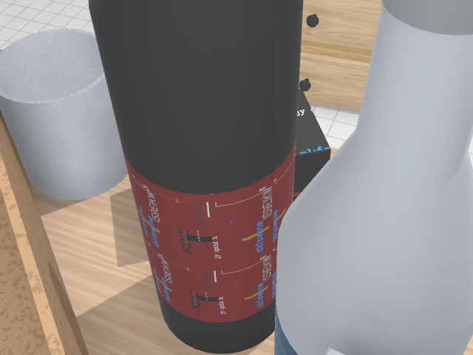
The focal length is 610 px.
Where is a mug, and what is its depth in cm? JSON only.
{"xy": [66, 128], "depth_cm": 42.9}
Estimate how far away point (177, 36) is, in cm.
21.8
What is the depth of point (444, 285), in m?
0.182
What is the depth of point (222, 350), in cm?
38.7
